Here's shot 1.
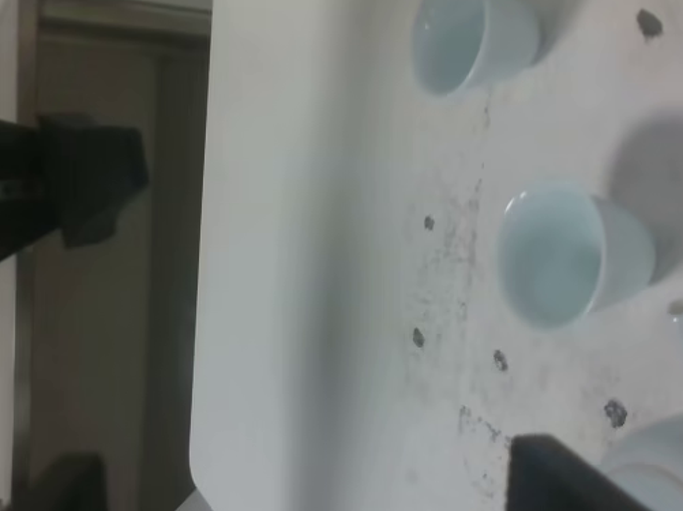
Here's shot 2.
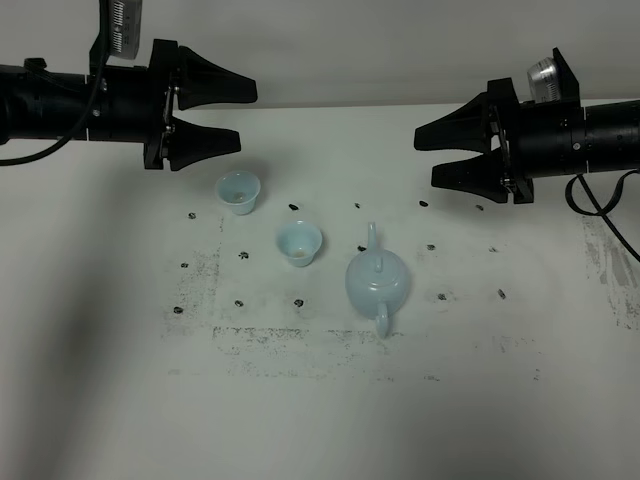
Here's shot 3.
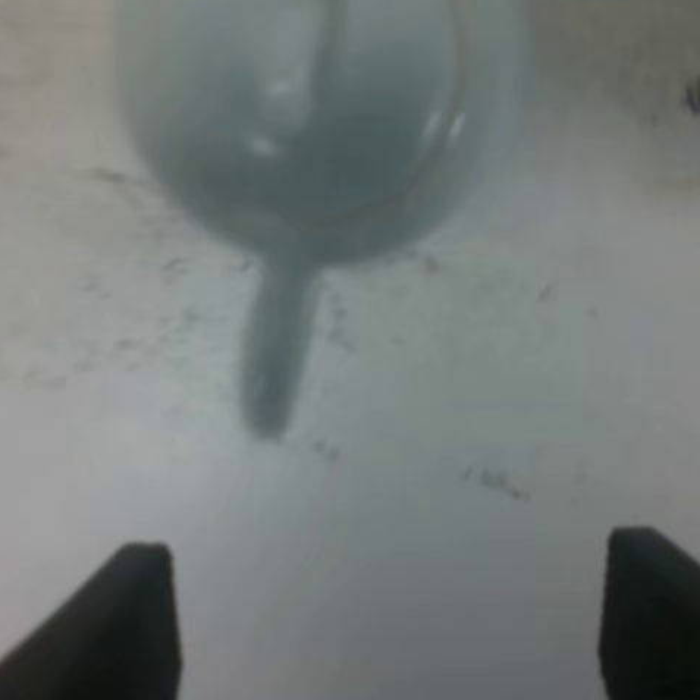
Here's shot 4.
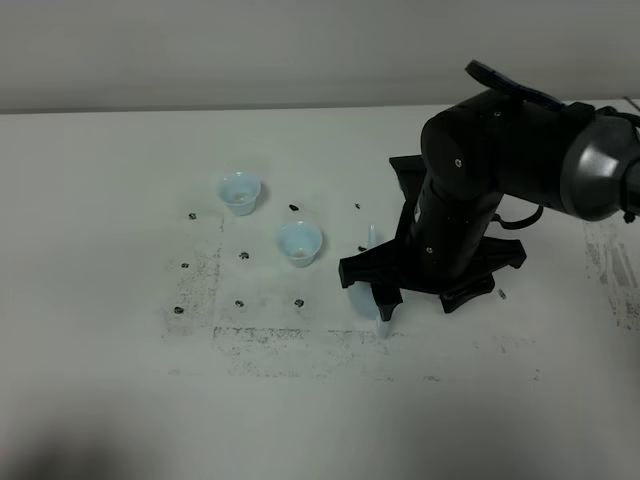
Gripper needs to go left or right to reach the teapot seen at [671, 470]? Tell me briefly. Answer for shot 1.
The answer is right.

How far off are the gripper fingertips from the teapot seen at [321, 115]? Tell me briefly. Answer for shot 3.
Something like 0.114 m.

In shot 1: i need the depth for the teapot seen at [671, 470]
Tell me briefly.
Maybe 0.207 m.

